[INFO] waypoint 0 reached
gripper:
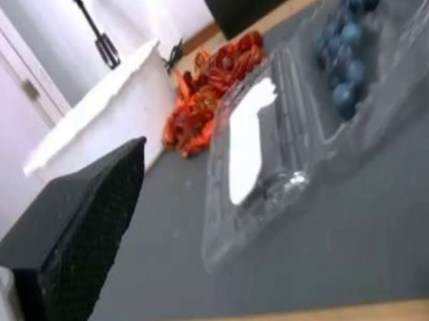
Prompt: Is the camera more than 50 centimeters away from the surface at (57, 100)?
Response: Yep.

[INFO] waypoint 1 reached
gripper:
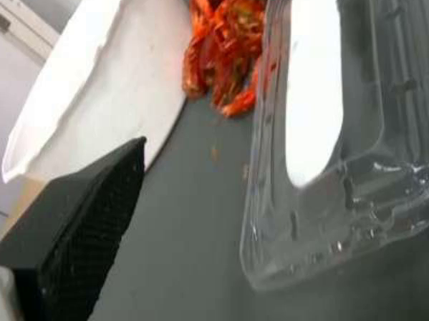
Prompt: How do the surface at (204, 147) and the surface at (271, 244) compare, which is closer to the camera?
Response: surface at (271, 244)

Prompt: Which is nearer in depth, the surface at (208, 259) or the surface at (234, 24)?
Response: surface at (208, 259)

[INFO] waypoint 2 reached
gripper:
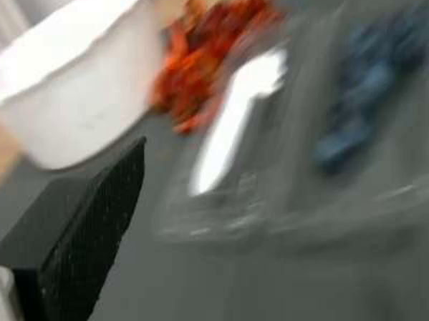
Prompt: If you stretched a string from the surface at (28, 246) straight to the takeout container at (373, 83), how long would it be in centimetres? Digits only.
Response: 23.0

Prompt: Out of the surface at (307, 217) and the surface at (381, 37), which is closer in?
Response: surface at (307, 217)

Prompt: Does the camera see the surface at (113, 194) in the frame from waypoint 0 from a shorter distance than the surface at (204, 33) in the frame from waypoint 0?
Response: Yep.

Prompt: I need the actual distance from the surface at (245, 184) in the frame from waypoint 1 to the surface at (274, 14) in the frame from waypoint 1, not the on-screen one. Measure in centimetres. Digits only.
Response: 9.8

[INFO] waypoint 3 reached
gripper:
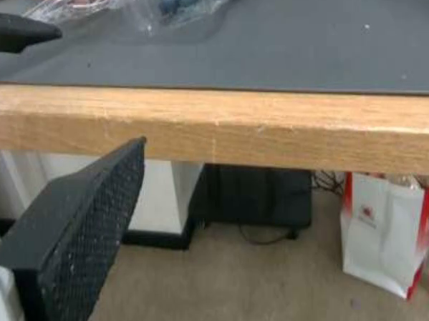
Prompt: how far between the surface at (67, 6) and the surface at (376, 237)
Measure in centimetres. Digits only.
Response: 92.9

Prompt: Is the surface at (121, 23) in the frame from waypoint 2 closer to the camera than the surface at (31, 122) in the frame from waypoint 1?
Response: Yep.

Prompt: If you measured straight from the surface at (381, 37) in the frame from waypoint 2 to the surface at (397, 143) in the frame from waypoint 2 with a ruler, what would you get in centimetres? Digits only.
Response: 7.5

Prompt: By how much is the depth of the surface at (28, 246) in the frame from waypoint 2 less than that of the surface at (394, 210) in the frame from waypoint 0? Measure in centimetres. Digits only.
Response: 10.3

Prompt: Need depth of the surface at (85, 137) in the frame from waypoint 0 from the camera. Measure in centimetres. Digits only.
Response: 43.6

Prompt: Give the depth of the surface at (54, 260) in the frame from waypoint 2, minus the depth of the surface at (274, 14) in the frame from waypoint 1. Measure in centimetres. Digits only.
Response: -17.2

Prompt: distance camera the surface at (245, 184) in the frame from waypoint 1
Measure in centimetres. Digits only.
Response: 23.7

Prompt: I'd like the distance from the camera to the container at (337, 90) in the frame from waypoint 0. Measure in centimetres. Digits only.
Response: 26.1

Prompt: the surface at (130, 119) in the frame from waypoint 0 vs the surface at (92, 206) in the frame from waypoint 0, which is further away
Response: surface at (130, 119) in the frame from waypoint 0

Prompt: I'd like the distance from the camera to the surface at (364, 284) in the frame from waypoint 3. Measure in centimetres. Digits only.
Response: 104.7

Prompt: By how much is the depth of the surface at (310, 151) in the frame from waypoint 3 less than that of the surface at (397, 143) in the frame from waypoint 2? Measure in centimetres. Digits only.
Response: 4.2

